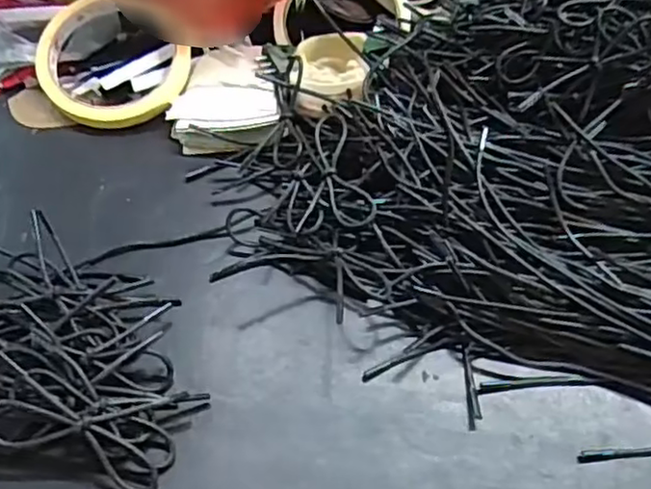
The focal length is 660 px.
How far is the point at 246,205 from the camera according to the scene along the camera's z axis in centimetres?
37.8

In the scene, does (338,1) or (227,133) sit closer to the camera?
(227,133)

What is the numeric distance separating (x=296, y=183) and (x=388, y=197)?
5.1 centimetres

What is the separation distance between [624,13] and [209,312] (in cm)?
27.4

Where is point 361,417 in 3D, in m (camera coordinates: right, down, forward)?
(0.017, 0.079, 0.305)

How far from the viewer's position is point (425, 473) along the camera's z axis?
290 mm

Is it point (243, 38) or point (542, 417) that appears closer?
point (542, 417)

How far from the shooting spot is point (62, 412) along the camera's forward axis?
0.888 feet

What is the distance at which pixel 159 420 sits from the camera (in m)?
0.291

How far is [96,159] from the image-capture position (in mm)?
391

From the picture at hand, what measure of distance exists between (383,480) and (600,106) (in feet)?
0.781

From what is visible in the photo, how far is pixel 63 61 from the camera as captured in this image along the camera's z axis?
419 millimetres

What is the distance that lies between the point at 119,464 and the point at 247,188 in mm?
169

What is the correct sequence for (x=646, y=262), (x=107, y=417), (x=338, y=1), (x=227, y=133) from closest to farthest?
(x=107, y=417)
(x=646, y=262)
(x=227, y=133)
(x=338, y=1)

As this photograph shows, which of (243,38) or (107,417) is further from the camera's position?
(243,38)

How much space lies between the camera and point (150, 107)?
40.6 centimetres

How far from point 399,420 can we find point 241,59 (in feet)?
0.819

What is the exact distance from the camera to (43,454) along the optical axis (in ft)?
0.916

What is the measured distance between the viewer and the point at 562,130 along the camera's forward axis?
1.203 feet

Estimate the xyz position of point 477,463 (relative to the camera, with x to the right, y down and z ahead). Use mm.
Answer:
(68, 98, 296)

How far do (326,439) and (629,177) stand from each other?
0.700 ft

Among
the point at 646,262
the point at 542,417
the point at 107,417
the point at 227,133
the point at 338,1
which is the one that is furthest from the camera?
the point at 338,1

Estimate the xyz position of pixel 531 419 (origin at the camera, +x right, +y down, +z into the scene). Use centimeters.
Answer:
(9.6, 8.2, 31.0)
